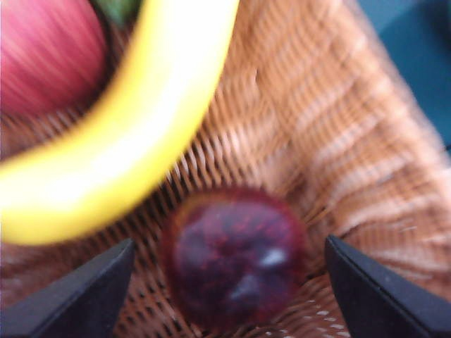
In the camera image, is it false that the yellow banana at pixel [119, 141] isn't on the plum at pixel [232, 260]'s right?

No

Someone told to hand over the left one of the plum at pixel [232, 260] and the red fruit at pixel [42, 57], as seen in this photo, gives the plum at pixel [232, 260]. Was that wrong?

Yes

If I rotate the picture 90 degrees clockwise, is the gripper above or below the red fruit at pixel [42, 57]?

Below

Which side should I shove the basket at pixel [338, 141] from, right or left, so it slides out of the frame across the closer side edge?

Left

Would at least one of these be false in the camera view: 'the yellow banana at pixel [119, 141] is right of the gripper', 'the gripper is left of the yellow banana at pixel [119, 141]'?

Yes

